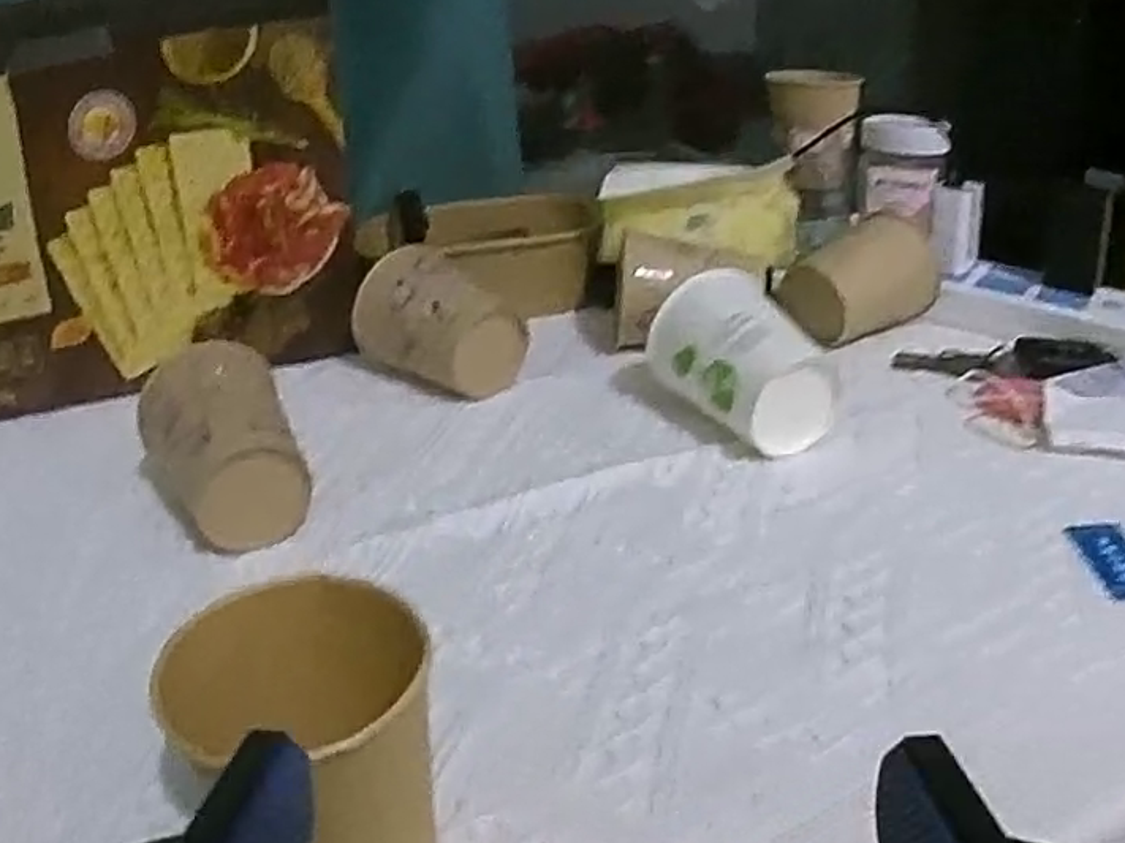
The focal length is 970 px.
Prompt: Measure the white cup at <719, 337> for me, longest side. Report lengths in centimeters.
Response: Approx. 10.2 cm

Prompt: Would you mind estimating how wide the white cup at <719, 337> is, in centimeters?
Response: Approx. 6.0 cm

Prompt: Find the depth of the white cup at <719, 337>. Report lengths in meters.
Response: Approx. 0.459 m

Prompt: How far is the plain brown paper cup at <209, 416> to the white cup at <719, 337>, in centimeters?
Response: Approx. 23.8 cm

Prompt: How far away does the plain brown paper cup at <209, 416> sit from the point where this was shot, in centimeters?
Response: Approx. 39.7 cm

